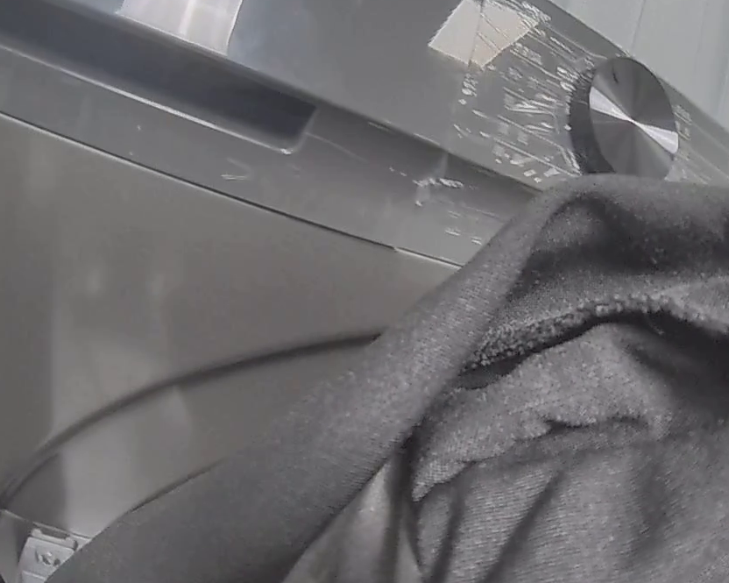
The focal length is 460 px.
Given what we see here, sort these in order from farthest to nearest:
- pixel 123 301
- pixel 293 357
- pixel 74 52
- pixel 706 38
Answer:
pixel 706 38 > pixel 293 357 > pixel 123 301 > pixel 74 52

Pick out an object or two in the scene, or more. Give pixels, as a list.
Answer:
- cloth (636, 354)

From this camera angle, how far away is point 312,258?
0.160 meters

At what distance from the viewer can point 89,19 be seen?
4.41 inches

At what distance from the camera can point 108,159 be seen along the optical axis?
13.3 cm

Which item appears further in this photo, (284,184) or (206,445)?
(206,445)

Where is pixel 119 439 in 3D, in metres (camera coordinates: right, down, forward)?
(-0.097, 0.062, 0.174)

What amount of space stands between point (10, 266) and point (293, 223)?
0.326 ft

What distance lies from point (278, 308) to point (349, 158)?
58mm

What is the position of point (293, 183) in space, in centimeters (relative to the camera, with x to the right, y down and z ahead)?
(-2.4, -3.5, 14.8)

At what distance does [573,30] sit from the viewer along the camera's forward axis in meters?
0.163

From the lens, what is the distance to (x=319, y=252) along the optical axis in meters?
0.160

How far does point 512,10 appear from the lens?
151mm

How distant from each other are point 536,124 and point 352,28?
81 millimetres

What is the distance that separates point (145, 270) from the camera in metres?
0.148

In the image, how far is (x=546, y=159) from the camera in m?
0.163

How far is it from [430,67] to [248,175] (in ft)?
0.238

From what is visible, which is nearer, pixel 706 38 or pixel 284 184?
pixel 284 184
